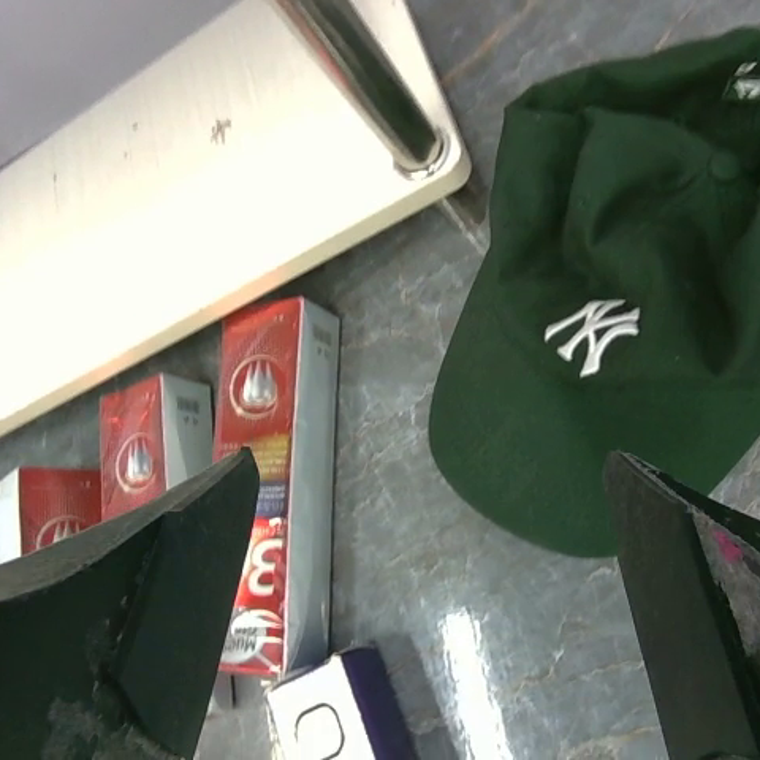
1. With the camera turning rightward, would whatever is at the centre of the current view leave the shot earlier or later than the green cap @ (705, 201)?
earlier
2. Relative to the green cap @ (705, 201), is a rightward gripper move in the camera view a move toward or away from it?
toward
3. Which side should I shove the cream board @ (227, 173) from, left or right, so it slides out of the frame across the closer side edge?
right
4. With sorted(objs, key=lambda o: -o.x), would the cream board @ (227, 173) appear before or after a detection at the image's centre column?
after
